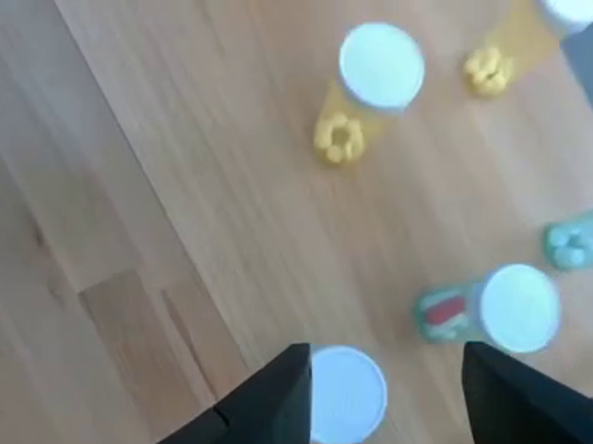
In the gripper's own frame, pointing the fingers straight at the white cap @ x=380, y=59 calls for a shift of 0.1 cm left and 6.4 cm up.
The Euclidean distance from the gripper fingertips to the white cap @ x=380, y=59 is 9.1 cm.
